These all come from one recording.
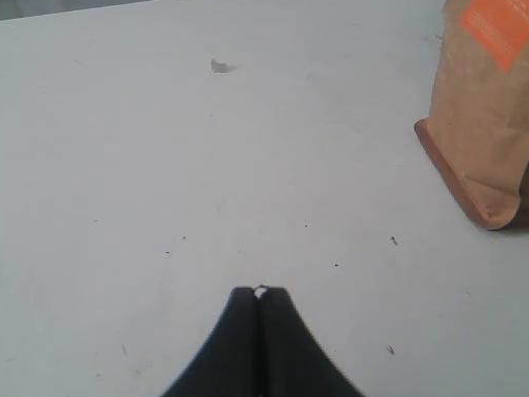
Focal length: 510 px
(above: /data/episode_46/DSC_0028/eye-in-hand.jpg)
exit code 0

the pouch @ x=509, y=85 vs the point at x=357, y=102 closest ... The pouch @ x=509, y=85.
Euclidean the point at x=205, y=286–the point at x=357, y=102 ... 22 cm.
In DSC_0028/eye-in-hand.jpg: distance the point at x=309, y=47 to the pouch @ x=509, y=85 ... 29 cm.
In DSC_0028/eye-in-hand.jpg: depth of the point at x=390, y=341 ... 27 cm.
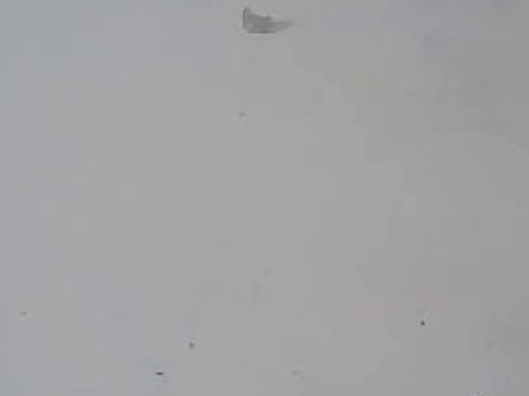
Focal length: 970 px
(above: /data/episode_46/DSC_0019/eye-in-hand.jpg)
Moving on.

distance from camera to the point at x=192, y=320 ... 35 cm.
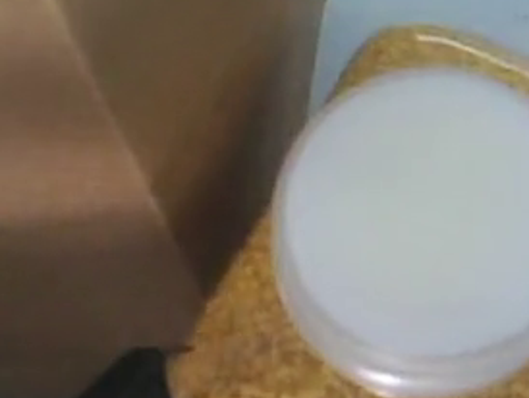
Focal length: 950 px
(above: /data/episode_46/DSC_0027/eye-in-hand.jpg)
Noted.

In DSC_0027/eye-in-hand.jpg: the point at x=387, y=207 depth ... 12 cm.
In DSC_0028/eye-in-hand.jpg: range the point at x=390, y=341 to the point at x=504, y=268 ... 8 cm.
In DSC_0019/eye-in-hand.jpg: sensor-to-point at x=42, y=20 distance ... 56 cm.
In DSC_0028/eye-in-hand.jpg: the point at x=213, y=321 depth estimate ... 29 cm.
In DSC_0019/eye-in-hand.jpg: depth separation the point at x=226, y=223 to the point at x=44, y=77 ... 11 cm.
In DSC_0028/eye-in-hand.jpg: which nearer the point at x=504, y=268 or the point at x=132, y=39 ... The point at x=504, y=268.
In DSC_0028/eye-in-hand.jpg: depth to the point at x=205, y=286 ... 31 cm.
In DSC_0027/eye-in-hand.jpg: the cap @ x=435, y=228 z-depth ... 12 cm.
